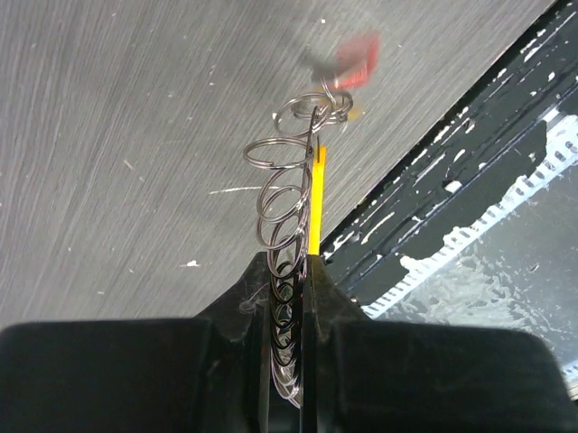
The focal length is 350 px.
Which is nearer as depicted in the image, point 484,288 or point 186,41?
point 186,41

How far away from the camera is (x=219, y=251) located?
1.241 ft

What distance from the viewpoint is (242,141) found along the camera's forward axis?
0.303 meters

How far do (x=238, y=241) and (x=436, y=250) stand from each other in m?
0.215

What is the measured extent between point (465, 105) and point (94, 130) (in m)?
0.309

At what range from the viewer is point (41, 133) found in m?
0.291

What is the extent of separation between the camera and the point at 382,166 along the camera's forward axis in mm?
323

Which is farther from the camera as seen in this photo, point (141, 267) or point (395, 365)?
point (141, 267)

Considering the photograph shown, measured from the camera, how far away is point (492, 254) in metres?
0.393

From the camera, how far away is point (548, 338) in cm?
49.5

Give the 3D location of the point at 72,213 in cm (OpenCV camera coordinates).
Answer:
(-21.1, -0.5, 34.1)

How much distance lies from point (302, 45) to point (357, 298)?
28.9 cm

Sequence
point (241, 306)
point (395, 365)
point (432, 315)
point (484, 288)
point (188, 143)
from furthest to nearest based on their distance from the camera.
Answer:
point (432, 315) → point (484, 288) → point (188, 143) → point (241, 306) → point (395, 365)

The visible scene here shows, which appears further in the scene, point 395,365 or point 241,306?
point 241,306

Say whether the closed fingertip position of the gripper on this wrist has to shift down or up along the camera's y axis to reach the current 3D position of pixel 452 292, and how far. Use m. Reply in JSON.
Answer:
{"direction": "down", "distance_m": 0.074}

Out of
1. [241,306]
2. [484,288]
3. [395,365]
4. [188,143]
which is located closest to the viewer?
[395,365]

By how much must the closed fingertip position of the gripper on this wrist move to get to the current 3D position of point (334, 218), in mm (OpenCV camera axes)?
(48, -16, 208)

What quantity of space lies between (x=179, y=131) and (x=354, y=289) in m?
0.261

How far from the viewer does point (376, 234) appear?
371mm

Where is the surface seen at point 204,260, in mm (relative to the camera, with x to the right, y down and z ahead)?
(-92, 46, 386)

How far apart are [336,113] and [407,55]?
68 millimetres

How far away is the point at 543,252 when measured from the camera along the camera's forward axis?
39.3 centimetres

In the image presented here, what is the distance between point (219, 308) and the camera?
86 millimetres

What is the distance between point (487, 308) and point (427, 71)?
0.326 m

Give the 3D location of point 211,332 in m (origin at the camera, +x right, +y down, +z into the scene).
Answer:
(-0.009, 0.014, 0.042)

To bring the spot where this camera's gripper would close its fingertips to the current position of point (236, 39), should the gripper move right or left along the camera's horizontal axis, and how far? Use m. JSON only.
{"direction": "left", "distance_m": 0.036}

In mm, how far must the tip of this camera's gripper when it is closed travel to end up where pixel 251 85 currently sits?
176
